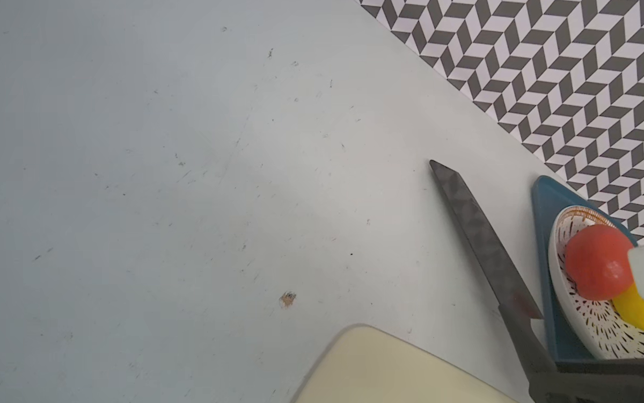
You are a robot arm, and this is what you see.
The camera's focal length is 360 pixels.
Find the difference in distance from the camera, the spot at column 372, row 41 versus the spot at column 508, row 352. Tell me briefly. It's 0.175 meters deeper.
The spot at column 309, row 90 is how far from the camera? Tell me briefly. The camera is 0.380 meters from the spot at column 309, row 90.
Which is more close to camera, the spot at column 99, row 26 or the spot at column 623, row 44? Tell me briefly. The spot at column 99, row 26, I think.
